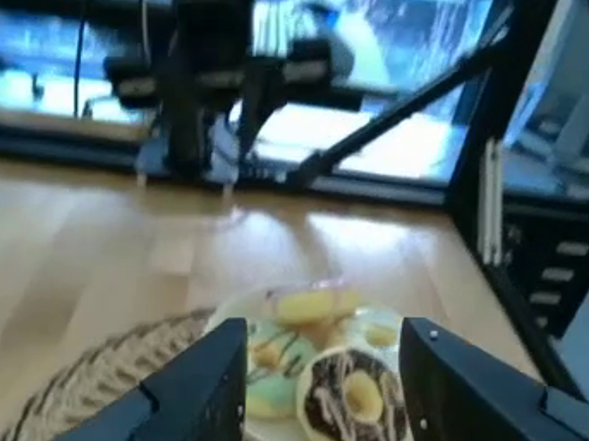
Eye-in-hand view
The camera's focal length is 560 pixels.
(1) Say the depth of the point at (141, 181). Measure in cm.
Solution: Roughly 68.0 centimeters from the viewpoint.
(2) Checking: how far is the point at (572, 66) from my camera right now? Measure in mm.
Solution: Its depth is about 2411 millimeters.
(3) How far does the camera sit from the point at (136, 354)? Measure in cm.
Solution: Approximately 43.6 centimeters.
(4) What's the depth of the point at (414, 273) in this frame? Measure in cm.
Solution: Around 62.5 centimeters.
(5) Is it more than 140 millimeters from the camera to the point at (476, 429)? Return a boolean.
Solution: False
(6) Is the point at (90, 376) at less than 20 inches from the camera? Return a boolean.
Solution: True
